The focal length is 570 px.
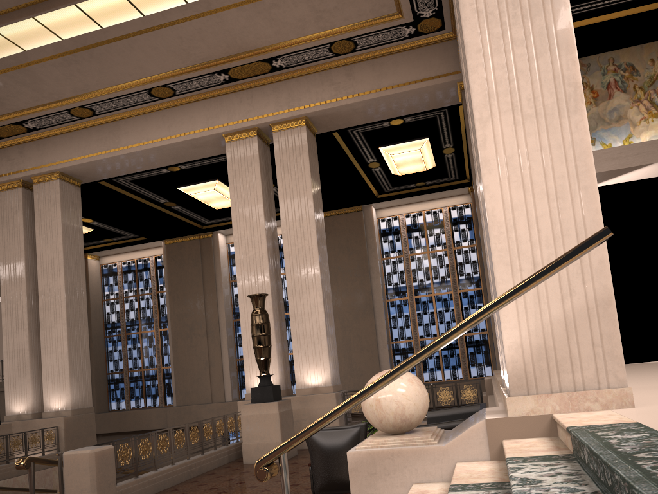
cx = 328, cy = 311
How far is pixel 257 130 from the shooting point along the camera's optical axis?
37.5ft

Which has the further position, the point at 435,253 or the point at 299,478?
the point at 435,253

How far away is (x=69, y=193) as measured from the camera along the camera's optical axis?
12.9 m

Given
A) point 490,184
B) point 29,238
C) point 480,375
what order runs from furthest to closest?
point 480,375 → point 29,238 → point 490,184

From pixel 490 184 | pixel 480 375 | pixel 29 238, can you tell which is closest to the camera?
pixel 490 184

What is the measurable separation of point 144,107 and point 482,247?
24.7 ft

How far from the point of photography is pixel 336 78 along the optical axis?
35.6 feet

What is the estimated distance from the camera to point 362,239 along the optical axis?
1758cm

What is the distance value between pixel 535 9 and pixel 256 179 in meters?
8.08

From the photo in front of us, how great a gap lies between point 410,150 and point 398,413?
34.5 ft

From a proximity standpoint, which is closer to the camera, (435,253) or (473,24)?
(473,24)

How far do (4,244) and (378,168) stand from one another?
920cm

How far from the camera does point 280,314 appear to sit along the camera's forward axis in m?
11.4

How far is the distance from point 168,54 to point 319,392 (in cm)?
676

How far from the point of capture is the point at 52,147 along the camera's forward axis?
41.1 feet

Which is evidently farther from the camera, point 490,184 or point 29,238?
point 29,238

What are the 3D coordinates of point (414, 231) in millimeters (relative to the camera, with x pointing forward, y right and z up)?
(17840, 2683, 2544)

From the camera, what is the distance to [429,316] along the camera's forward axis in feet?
57.4

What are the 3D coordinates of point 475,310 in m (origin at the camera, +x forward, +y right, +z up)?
(17.15, 4.45, 0.05)

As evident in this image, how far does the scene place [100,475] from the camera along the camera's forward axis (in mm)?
5863

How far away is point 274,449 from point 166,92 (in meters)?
10.0

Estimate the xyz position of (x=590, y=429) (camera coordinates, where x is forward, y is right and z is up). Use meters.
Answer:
(2.73, 1.26, -0.57)

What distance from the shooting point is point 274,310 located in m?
11.2
